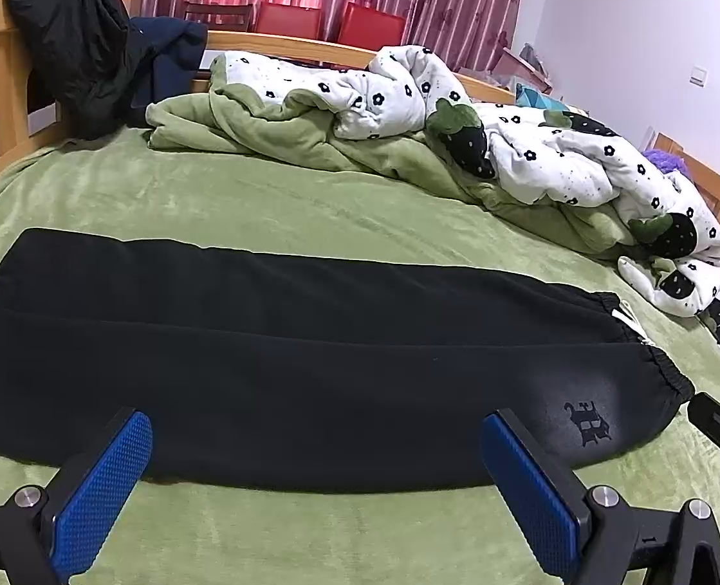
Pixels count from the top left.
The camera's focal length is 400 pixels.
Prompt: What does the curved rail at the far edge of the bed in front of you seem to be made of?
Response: wood

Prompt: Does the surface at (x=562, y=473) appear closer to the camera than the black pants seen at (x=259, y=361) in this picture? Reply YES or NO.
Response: YES

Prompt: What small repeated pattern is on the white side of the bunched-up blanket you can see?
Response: black flowers

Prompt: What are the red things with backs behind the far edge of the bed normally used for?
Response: sitting on

